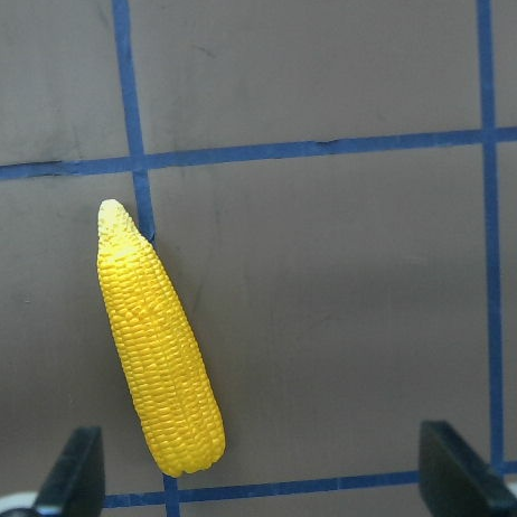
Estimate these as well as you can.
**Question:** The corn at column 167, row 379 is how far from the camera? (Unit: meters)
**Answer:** 0.320 m

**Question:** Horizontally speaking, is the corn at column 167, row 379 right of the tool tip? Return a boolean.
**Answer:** false

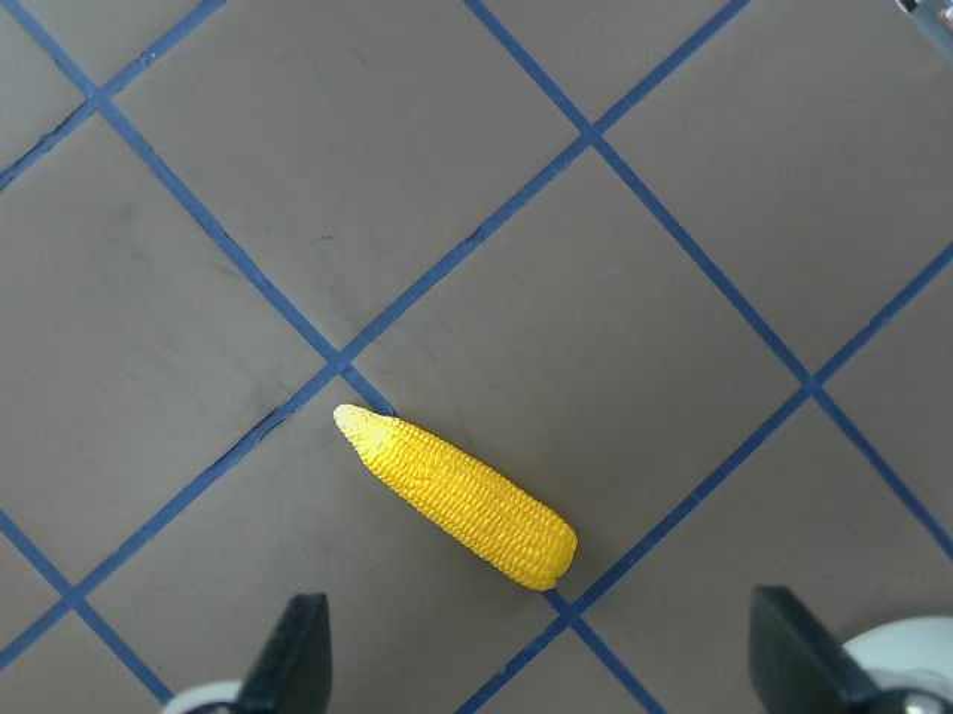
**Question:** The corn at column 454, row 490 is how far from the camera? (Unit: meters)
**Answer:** 0.438 m

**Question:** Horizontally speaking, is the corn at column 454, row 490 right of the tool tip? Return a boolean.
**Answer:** false

